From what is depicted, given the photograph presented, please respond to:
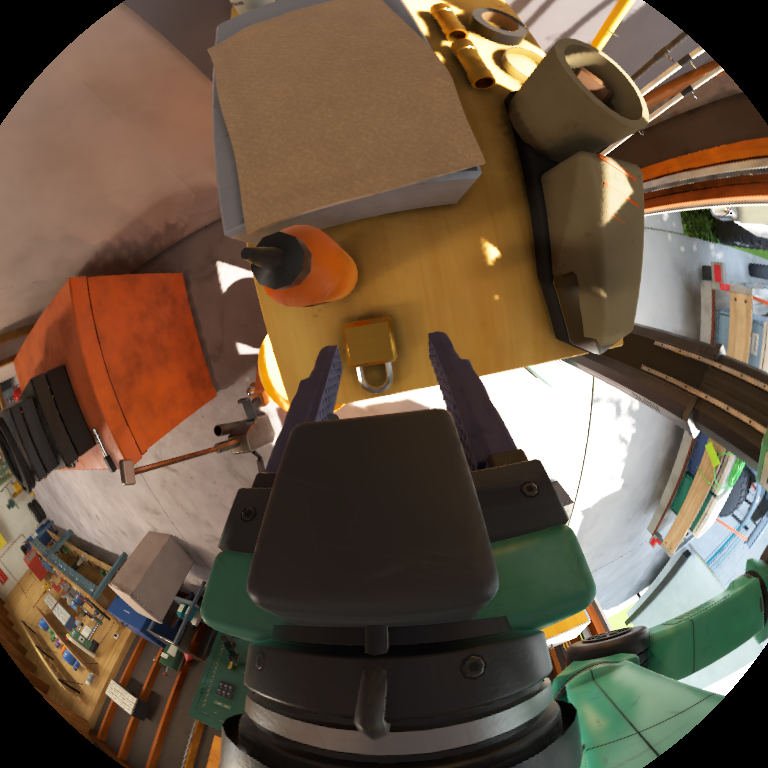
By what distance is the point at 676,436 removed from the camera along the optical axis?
134.1 cm

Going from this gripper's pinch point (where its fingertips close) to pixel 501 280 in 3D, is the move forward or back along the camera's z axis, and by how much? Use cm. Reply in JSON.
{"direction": "forward", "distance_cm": 4.4}

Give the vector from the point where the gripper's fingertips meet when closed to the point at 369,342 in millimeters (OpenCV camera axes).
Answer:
(-11, -12, 47)

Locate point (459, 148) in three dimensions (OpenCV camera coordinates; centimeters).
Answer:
(4.5, -13.9, 11.9)

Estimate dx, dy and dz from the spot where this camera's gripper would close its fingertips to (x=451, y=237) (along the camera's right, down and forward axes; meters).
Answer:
(0.055, -0.099, 0.034)

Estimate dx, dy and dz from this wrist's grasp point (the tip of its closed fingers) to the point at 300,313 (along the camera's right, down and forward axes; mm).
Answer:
(-71, -39, 56)

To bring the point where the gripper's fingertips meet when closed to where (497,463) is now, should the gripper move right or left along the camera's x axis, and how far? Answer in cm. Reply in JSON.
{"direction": "right", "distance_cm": 3.2}

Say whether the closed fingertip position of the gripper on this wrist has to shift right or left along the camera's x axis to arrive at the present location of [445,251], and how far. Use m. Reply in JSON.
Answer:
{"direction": "right", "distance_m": 0.050}

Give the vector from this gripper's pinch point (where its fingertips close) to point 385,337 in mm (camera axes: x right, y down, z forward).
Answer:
(1, -16, 46)

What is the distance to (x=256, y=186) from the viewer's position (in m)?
0.128

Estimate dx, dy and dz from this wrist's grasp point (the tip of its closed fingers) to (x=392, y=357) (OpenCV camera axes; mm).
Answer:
(7, -1, 51)

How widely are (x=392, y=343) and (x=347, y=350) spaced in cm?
3.6

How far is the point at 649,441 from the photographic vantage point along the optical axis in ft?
4.402

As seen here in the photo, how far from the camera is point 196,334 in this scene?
3.554ft

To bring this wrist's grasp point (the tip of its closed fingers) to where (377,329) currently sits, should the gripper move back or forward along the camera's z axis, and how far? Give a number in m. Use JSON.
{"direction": "forward", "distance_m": 0.044}

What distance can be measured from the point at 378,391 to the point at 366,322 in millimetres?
59

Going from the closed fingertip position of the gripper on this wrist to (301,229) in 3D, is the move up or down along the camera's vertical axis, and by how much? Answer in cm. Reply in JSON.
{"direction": "up", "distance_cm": 5.2}

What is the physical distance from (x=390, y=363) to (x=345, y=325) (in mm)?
48

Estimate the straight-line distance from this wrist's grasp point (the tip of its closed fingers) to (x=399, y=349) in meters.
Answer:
0.067

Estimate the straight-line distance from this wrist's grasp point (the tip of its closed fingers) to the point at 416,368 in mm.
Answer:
76
